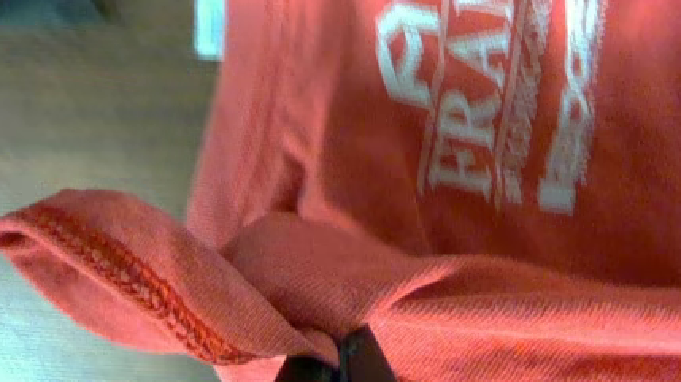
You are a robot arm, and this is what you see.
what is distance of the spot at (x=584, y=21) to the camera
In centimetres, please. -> 20.2 cm
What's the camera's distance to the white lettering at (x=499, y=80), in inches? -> 7.9 in
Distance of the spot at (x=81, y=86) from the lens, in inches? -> 7.8 in
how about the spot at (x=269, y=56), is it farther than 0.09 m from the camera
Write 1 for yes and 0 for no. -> 1
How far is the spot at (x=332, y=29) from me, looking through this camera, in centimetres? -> 19.4 cm
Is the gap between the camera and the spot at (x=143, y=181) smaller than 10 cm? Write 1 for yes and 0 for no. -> 0
